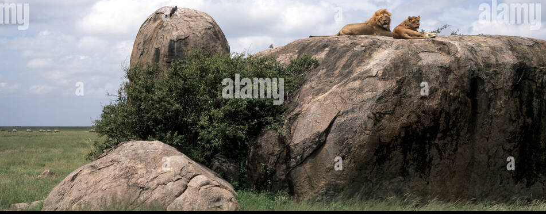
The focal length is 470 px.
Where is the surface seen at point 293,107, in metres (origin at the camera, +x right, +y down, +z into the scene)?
(0.54, 0.01, 12.77)

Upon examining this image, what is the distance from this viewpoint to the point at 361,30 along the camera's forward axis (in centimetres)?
1567

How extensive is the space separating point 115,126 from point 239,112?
14.8 ft

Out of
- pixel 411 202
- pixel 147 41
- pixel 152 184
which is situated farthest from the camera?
pixel 147 41

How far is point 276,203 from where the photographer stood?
11.6 m

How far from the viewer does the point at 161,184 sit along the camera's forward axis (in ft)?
32.8

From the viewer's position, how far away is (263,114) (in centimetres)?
1322

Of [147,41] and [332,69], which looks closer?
[332,69]

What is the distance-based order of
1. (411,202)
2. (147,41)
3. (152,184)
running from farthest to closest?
(147,41), (411,202), (152,184)

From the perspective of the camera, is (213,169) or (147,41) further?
(147,41)

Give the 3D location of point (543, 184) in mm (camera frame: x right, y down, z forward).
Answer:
(7670, 2200, 13748)

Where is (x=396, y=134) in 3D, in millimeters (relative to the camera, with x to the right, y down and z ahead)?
(3014, 682, 11676)

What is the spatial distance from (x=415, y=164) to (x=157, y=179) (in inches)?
251

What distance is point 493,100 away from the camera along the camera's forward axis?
12.8 metres

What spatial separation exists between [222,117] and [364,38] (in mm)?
4769

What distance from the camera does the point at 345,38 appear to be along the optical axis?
1442 centimetres

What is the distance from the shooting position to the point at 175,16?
59.1 feet

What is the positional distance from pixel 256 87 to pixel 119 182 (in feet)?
15.8

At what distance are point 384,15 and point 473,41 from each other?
3116mm

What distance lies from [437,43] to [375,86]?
2.57 meters

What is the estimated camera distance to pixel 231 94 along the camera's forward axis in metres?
13.4

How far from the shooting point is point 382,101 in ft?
38.1

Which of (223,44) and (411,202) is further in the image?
(223,44)
